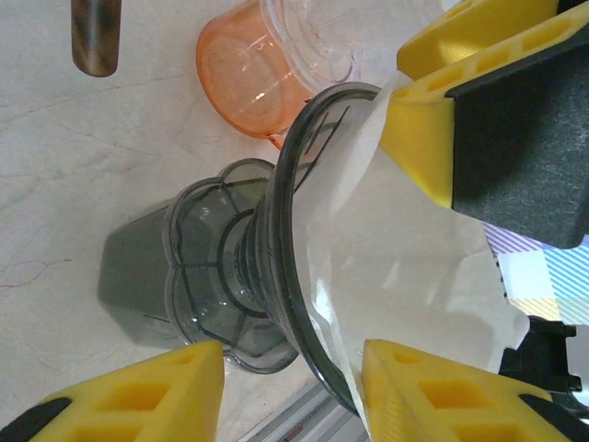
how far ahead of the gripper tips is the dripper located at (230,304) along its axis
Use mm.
53 mm.
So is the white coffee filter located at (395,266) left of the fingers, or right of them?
Right.
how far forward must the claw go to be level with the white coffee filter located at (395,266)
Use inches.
1.7 in.
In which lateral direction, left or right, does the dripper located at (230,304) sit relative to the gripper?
Left.
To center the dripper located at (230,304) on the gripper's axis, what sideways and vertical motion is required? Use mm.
Left: 25 mm, down: 25 mm.
